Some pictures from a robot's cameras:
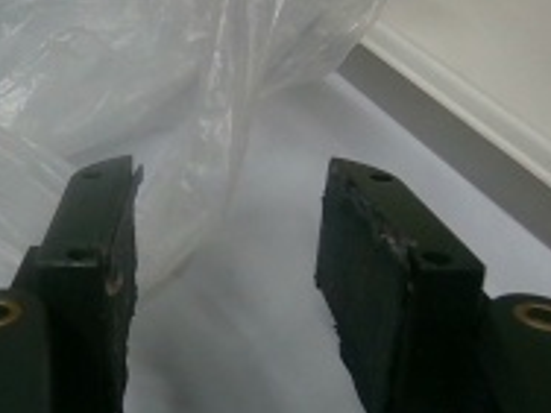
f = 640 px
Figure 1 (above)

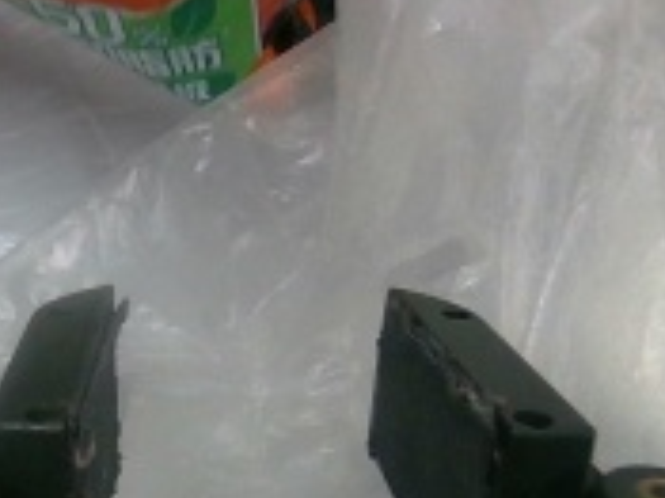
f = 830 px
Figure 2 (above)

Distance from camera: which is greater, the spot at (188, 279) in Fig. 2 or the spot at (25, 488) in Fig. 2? The spot at (188, 279) in Fig. 2 is further.
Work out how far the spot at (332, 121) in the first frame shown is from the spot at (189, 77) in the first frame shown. Somewhere around 1.7 in.
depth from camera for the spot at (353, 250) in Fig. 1 It's about 3.6 in away.
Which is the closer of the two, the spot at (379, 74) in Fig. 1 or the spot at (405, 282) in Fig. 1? The spot at (405, 282) in Fig. 1 sits closer.
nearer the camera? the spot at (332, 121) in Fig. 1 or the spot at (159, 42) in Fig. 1 The closer one is the spot at (159, 42) in Fig. 1.
